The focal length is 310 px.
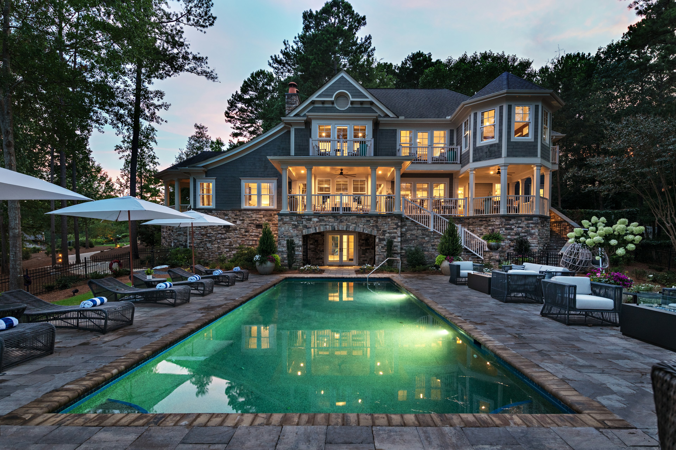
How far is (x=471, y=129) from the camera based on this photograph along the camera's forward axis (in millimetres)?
16812

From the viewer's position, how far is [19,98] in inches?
422

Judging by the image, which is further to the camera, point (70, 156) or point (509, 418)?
point (70, 156)

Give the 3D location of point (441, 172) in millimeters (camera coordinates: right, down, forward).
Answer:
(6334, -3234, 18781)

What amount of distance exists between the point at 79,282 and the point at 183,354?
11.2 meters

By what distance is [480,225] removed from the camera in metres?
16.3

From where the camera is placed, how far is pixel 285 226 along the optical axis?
15.3 m

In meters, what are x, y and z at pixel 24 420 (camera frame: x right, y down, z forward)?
(-2.82, 1.76, 2.77)

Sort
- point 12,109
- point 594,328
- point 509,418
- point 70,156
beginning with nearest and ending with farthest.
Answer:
point 509,418 < point 594,328 < point 12,109 < point 70,156

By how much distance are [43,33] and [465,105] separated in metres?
17.6

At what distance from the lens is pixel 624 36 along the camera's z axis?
23578mm

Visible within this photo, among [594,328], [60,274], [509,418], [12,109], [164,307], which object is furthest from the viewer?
[60,274]

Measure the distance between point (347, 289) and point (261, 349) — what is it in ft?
19.6

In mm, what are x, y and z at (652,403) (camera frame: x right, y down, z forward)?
(3127, 1777, 3051)

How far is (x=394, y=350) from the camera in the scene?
17.5 feet

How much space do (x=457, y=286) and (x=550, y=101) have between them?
11814mm

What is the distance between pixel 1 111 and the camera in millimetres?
9461

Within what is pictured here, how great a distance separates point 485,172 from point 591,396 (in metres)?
16.1

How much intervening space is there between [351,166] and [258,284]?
25.3 feet

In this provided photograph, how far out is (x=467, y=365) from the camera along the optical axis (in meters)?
4.65

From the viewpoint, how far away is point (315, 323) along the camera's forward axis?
6949 millimetres

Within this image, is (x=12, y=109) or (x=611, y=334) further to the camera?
(x=12, y=109)
